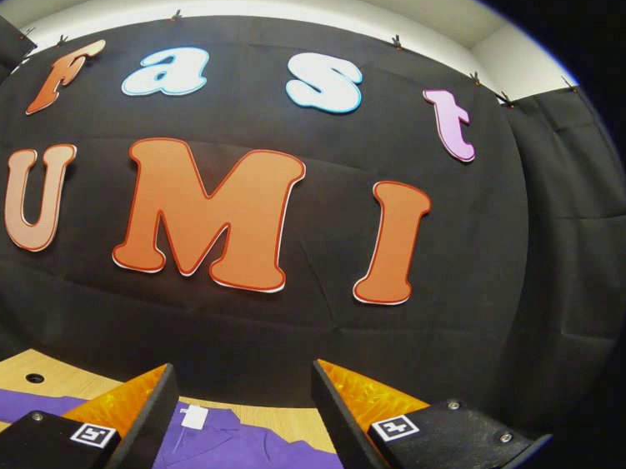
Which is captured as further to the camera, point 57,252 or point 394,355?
point 394,355

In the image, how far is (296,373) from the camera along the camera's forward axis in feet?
1.89

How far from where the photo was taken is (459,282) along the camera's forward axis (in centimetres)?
67.7

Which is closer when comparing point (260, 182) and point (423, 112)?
point (260, 182)

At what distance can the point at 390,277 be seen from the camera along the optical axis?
0.60 meters

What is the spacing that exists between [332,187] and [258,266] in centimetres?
23.7

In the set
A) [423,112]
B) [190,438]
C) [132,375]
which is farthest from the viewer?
[423,112]

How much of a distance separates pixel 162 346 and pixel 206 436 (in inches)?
10.37

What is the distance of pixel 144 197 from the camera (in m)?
0.43

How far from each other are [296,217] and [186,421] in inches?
22.55

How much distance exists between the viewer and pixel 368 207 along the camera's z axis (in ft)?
1.89

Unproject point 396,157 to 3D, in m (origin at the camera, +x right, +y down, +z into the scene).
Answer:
(0.210, -0.207, 0.599)

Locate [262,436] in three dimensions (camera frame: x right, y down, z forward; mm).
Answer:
(-69, 498, 420)

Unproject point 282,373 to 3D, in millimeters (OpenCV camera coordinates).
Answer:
(-52, 380, 567)

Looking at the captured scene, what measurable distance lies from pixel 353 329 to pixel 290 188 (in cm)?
38.4

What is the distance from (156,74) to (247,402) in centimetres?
98.9

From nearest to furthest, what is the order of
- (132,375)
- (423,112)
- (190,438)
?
(190,438) → (132,375) → (423,112)

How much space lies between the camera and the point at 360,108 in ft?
1.89

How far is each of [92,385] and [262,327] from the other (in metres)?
0.50

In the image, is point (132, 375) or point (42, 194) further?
point (132, 375)

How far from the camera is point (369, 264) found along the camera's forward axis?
23.05 inches

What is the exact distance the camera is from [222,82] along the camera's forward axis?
491 millimetres

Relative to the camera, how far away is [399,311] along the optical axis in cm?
62.2
